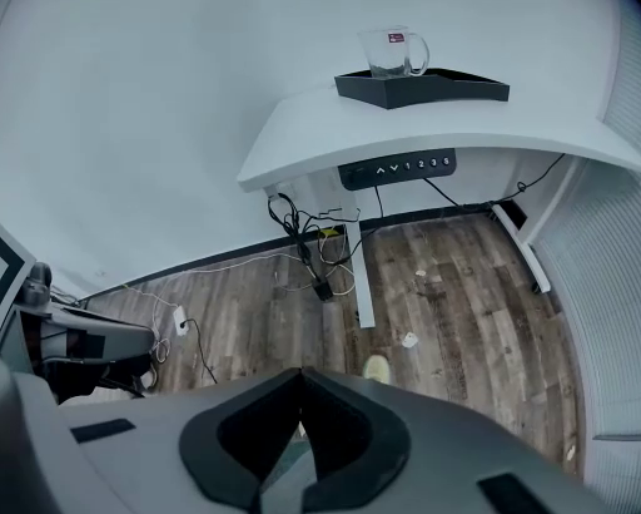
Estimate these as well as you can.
What's the distance to the surface at (253,197) from the camera position? Answer in a sentence.
=> The estimated depth of the surface at (253,197) from the camera is 35.3 inches.
Please report the distance between the lens and the surface at (195,213). Answer in a sentence.
=> The camera sees the surface at (195,213) at a depth of 36.8 inches.
Need depth of the surface at (440,236) from the camera. Answer in a sentence.
=> The camera's distance to the surface at (440,236) comes out to 38.4 inches.
What distance is the surface at (326,212) from the camera at? Answer in a sentence.
=> The range from the camera to the surface at (326,212) is 39.0 inches.
